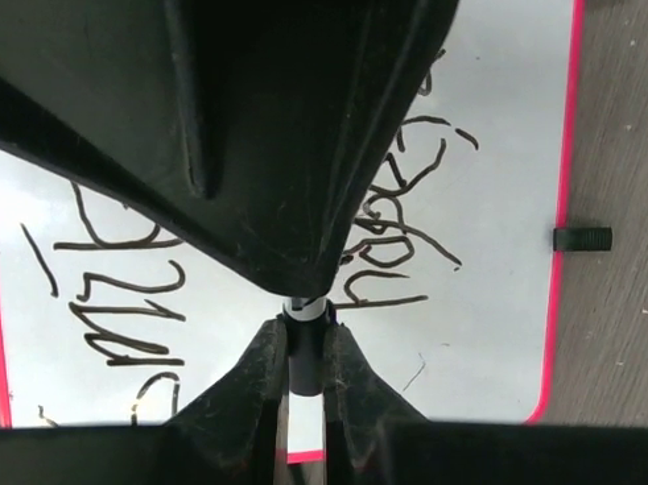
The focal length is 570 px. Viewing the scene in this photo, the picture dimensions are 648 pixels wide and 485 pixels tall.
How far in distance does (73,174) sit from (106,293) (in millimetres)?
206

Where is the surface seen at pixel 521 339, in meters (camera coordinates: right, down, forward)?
(0.114, 0.056, 0.329)

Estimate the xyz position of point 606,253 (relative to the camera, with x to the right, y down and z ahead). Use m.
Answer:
(0.164, 0.007, 0.333)

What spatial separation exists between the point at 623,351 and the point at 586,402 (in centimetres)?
4.1

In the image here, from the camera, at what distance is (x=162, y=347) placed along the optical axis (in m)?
0.280

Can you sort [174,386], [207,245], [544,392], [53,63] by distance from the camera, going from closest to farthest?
[53,63], [207,245], [174,386], [544,392]

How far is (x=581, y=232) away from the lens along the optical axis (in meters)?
0.311

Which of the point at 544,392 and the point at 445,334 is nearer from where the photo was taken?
the point at 445,334

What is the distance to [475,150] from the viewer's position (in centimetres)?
30.3

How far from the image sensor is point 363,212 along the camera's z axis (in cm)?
29.5

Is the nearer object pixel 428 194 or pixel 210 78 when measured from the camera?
pixel 210 78

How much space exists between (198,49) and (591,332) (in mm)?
336

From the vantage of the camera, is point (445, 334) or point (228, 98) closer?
point (228, 98)

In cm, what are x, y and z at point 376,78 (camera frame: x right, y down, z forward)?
(0.6, -2.0, 7.1)

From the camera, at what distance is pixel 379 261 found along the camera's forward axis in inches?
11.84

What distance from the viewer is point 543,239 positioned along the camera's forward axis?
32.1cm

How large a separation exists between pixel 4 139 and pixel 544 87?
0.292 metres

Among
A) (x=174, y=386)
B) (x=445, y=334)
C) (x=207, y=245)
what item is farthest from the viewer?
(x=445, y=334)

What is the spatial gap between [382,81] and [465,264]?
0.833 ft

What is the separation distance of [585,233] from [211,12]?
0.956 feet

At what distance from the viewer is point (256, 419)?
8.1 cm

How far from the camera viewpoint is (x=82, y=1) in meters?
0.062

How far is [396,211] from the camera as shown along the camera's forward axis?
29.8 cm
